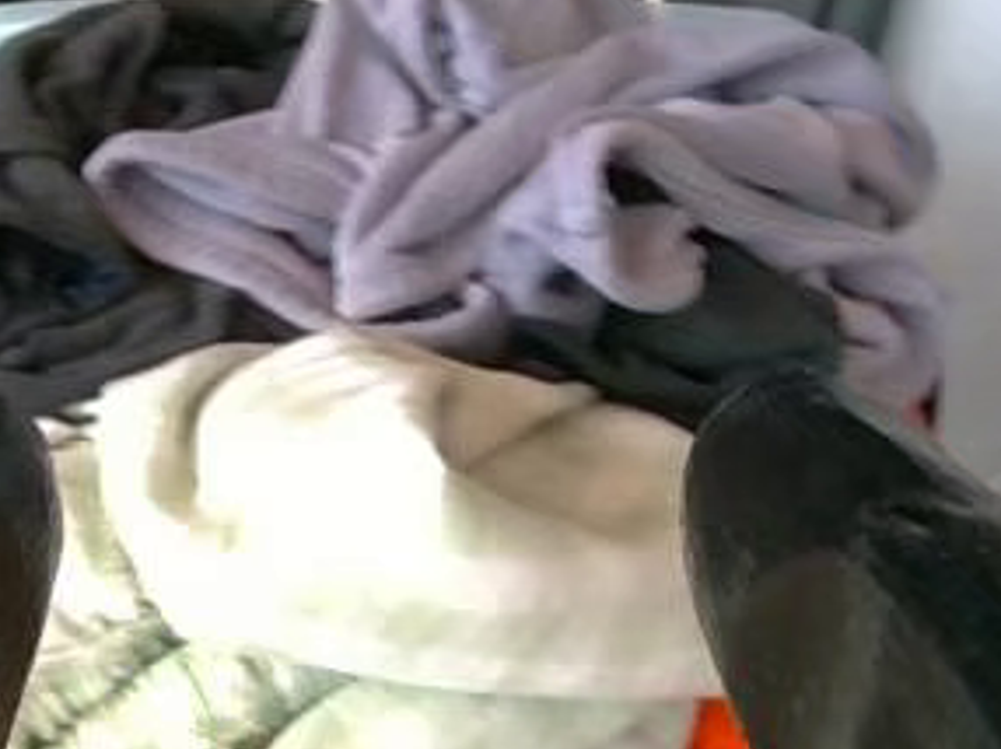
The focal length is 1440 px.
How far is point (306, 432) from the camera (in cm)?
28.2
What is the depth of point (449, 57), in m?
0.412
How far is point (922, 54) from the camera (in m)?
0.938
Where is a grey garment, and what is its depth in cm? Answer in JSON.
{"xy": [495, 148], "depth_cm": 38.3}
